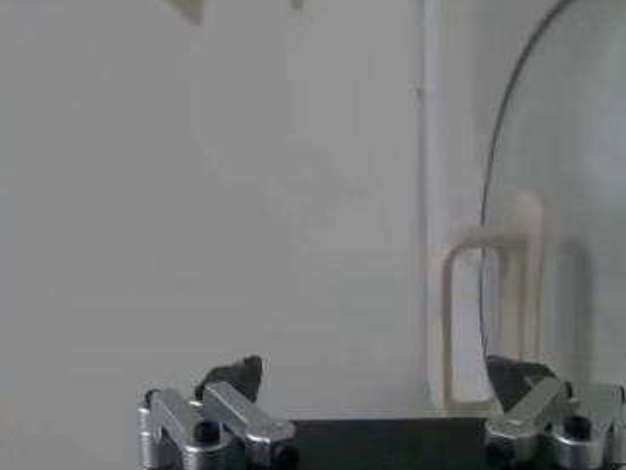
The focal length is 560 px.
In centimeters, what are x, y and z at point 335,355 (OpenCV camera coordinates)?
(2.7, 13.7, 64.1)

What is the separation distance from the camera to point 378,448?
0.517 feet

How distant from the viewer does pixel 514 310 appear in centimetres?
35.5

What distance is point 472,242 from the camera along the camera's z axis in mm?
449

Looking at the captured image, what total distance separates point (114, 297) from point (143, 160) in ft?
0.503

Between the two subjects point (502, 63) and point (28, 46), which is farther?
point (28, 46)

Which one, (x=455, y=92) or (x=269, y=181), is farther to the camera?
(x=269, y=181)

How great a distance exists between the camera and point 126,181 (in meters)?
0.615

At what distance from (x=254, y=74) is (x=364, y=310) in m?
0.286

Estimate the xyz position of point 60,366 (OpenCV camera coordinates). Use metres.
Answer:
(-0.281, 0.147, 0.638)

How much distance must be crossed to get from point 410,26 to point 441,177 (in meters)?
0.179

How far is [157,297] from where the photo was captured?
63.0 cm

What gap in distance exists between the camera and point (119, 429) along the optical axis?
2.123 ft

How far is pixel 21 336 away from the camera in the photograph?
0.633 meters

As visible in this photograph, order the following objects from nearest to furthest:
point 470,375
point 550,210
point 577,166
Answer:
point 577,166, point 550,210, point 470,375

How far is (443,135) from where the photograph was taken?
1.722 feet

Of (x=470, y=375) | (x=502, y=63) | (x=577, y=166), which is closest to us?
(x=577, y=166)

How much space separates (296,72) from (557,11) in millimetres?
348

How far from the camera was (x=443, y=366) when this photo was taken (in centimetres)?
56.9

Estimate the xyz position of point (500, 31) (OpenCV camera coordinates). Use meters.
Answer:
(0.127, -0.137, 0.374)

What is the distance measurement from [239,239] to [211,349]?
0.129m

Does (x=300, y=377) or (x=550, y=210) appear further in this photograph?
(x=300, y=377)

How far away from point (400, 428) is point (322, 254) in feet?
1.516
